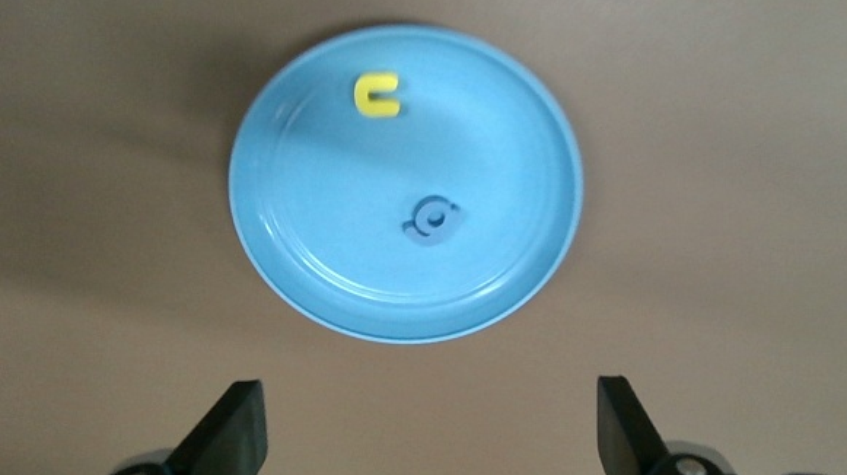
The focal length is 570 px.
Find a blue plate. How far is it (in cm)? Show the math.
Position in the image: (406, 177)
Endpoints: (229, 184), (582, 184)
Apparent span = 582 − 229 = 353 px
Physical span ≈ 19.5 cm
Depth = focal length × physical span / apparent span = 570 × 19.5 / 353 = 31.5 cm
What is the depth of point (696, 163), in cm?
34.9
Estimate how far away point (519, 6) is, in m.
0.304
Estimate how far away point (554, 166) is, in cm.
32.9
